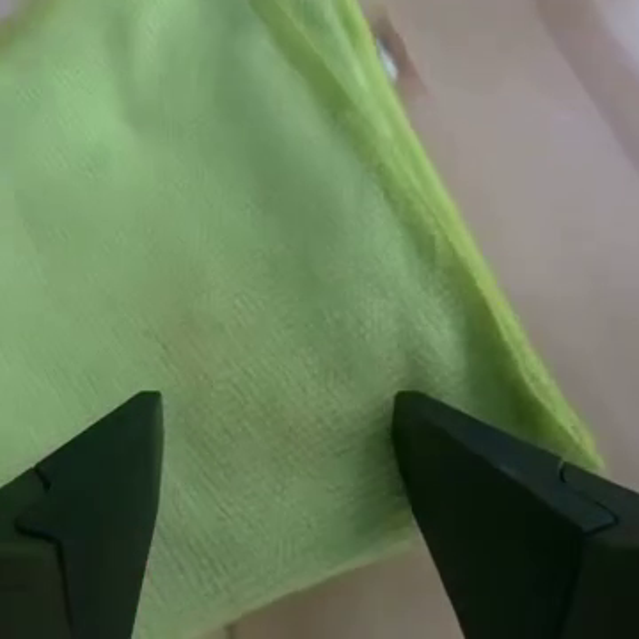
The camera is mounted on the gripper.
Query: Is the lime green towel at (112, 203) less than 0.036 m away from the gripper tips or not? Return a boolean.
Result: False
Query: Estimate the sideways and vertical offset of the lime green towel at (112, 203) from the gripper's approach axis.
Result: Left: 0.041 m and up: 0.032 m
